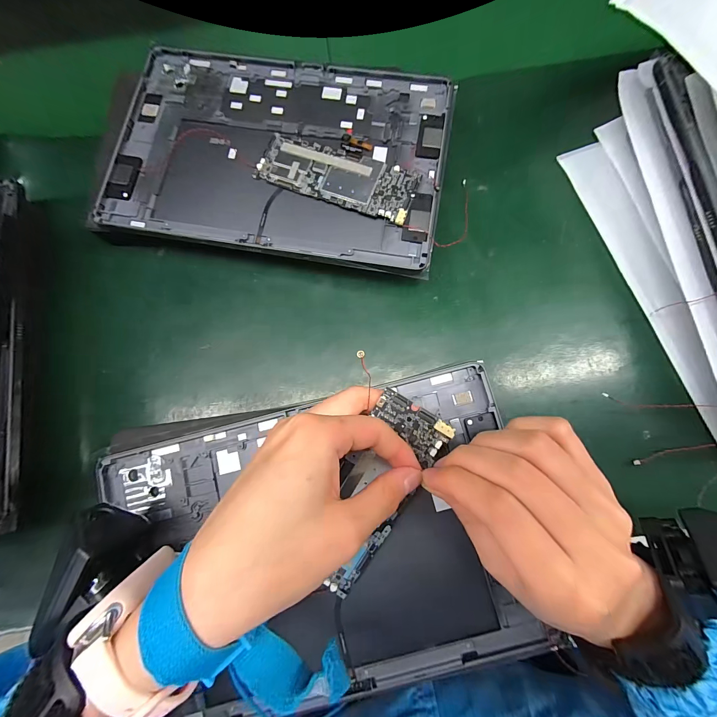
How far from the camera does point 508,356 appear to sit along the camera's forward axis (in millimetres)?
238

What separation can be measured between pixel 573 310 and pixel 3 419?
413 millimetres

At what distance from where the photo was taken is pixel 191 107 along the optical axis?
259 mm

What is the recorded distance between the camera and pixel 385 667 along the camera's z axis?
18.4cm

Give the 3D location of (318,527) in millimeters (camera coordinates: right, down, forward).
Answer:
(-15, 65, 120)

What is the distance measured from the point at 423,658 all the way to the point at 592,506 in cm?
14.0

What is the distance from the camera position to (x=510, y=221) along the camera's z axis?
0.26 metres

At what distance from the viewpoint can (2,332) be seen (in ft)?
0.70

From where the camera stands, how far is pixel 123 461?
0.679 ft

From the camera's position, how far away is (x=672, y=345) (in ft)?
0.76

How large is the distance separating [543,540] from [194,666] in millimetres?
135

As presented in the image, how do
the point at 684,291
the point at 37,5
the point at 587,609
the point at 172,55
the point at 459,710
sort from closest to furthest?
1. the point at 587,609
2. the point at 459,710
3. the point at 684,291
4. the point at 172,55
5. the point at 37,5

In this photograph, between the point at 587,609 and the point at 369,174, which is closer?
the point at 587,609

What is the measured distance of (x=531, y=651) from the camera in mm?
180

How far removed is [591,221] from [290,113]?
10.17 inches

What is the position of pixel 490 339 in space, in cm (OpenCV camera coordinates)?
(10.1, -1.5, 24.0)

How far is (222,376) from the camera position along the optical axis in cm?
24.1

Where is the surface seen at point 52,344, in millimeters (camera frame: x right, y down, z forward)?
(-242, -11, 247)

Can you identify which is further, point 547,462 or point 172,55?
point 172,55

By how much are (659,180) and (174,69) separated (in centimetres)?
39.5

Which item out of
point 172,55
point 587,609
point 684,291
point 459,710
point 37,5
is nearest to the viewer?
point 587,609

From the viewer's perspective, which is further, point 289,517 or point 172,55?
point 172,55

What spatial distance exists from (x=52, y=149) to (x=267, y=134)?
0.755 feet
